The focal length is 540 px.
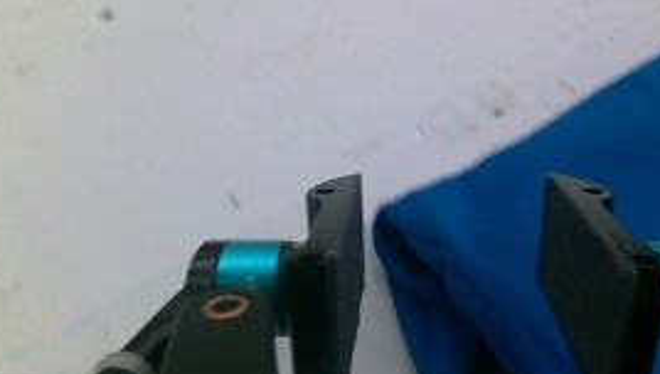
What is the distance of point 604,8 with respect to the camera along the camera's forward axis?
221 millimetres

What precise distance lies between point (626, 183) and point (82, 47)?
0.625ft

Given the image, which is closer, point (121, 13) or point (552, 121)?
point (552, 121)

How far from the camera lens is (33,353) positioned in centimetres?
14.0

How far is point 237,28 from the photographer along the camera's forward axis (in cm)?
21.1

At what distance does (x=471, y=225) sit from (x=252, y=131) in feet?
0.268

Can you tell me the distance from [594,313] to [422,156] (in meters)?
0.100

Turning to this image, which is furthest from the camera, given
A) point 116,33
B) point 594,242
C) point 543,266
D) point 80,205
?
point 116,33

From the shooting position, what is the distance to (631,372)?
0.071 m

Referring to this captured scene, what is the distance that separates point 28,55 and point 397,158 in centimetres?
13.3

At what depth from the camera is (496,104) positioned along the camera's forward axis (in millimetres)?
187

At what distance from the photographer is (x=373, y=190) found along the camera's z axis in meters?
0.166

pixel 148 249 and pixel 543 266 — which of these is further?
pixel 148 249

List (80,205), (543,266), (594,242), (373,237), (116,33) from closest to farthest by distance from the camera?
(594,242), (543,266), (373,237), (80,205), (116,33)

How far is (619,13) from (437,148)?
117mm

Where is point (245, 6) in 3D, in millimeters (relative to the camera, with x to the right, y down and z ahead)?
(-32, -71, 219)

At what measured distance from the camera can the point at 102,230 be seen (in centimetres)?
16.0

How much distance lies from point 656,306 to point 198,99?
15.7 centimetres

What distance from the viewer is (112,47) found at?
8.08 inches

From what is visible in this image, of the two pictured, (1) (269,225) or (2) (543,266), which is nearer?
(2) (543,266)

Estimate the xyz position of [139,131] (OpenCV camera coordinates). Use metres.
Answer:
(-0.060, -0.017, 0.182)

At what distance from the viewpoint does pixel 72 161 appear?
0.175 meters

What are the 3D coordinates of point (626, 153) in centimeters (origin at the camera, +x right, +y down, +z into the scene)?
(9.3, -1.1, 15.7)
